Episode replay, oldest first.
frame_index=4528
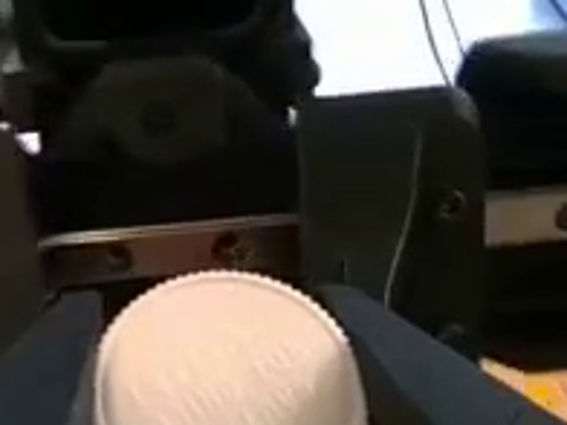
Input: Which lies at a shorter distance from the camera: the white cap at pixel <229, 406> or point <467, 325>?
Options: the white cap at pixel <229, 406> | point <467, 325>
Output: the white cap at pixel <229, 406>
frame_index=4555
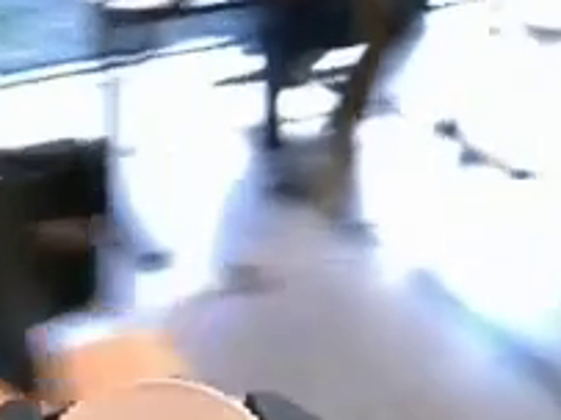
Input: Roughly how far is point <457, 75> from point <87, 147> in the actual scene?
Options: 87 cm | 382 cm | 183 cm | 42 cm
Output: 382 cm
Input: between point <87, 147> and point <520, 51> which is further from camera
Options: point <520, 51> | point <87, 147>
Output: point <520, 51>
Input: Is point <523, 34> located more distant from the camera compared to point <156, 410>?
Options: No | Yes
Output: Yes
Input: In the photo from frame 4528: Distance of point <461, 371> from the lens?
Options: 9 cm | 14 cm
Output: 9 cm
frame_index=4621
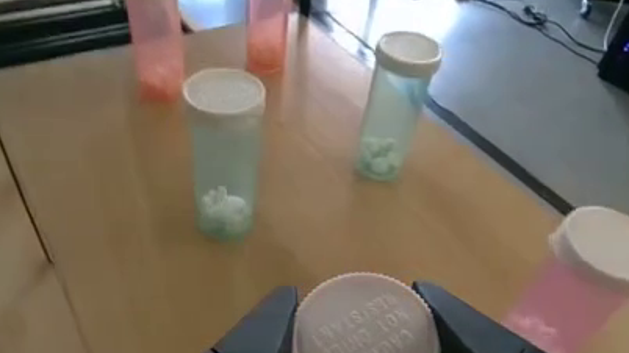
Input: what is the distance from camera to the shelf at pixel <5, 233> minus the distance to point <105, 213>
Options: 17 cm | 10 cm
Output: 17 cm
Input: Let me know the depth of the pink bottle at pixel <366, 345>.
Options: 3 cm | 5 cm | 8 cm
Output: 8 cm
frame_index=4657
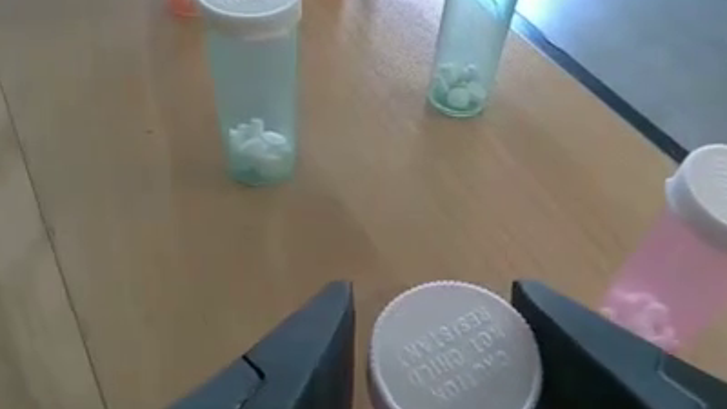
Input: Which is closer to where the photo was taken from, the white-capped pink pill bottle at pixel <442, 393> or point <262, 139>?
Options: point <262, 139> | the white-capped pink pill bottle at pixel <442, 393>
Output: the white-capped pink pill bottle at pixel <442, 393>
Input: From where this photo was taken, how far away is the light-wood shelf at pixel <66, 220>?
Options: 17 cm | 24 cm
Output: 17 cm
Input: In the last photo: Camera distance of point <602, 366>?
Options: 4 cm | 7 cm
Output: 7 cm
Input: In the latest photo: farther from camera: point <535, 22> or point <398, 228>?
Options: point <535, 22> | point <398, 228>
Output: point <535, 22>
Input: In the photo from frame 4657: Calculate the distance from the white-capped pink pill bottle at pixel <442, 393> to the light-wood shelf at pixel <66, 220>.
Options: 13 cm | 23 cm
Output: 13 cm
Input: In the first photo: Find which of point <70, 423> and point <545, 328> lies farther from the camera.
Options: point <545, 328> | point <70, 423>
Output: point <545, 328>
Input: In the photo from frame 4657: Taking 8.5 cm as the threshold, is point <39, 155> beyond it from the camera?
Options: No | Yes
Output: Yes
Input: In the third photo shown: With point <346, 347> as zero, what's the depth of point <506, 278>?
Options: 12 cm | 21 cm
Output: 12 cm
